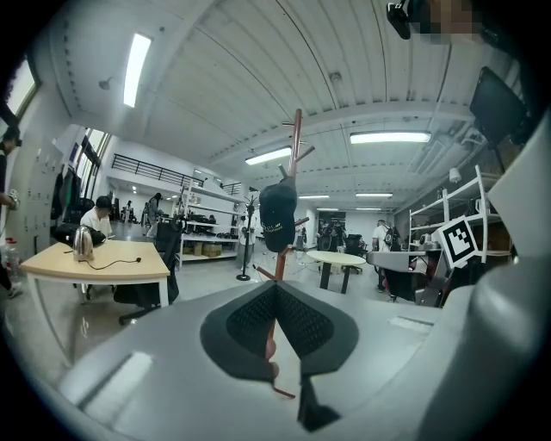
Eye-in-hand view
[INFO] farthest of the point at x=350, y=257 and the point at x=374, y=218: The point at x=374, y=218
[INFO] the cap @ x=277, y=214 camera depth: 0.41 meters
[INFO] measured distance the point at x=374, y=218 to the cap @ x=277, y=214: 6.52 meters
[INFO] farther from camera (the point at x=343, y=130 vs the point at x=378, y=289): The point at x=378, y=289
